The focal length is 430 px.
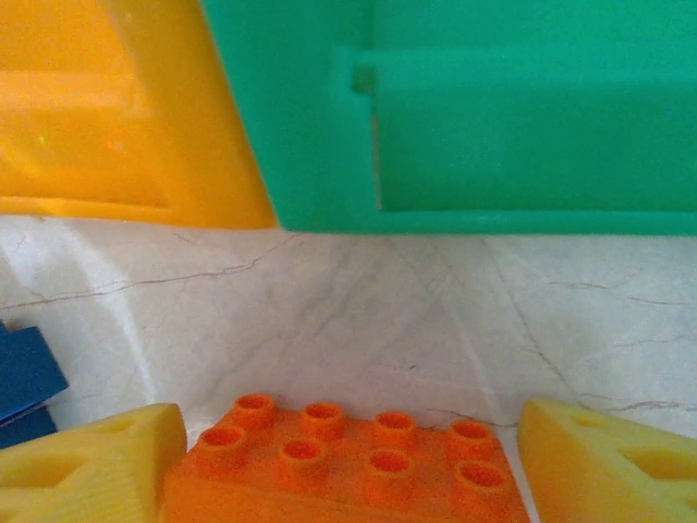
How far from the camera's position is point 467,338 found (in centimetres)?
9.5

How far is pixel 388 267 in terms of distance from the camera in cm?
9.7

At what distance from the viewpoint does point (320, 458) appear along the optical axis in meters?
0.077

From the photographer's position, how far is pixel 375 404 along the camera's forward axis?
0.330 feet

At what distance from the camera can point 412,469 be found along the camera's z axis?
75 mm

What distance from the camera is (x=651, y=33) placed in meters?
0.081

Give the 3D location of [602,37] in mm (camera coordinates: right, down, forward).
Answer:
(50, -44, 82)

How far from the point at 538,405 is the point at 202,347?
0.078 metres

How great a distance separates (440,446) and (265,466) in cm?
3.7

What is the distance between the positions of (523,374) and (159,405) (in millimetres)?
78

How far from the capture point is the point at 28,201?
72 millimetres

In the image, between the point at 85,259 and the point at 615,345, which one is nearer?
the point at 615,345

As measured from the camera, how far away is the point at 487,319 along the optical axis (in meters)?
0.094

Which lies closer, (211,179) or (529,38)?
(211,179)

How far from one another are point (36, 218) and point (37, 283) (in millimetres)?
17

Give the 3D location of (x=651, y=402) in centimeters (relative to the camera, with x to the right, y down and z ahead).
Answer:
(6.5, 3.0, 9.0)

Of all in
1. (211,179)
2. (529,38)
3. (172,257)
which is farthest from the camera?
(172,257)

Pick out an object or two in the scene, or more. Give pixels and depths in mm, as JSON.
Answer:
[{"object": "yellow-orange bin", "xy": [98, 109], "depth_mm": 56}, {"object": "green bin", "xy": [489, 109], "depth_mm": 47}, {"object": "blue brick", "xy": [22, 382], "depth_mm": 104}]
